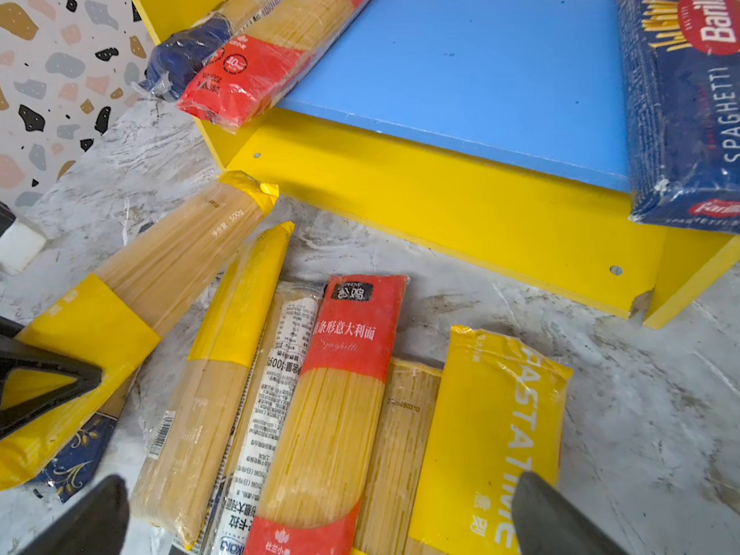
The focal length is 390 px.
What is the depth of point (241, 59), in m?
0.337
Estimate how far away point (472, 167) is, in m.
0.446
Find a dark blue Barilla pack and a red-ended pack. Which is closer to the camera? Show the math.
Dark blue Barilla pack: at (723, 170), depth: about 19.2 cm
Red-ended pack: at (258, 66), depth: about 33.6 cm
Comparison: 19.2 < 33.6
Closer: dark blue Barilla pack
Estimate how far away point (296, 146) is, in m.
0.528
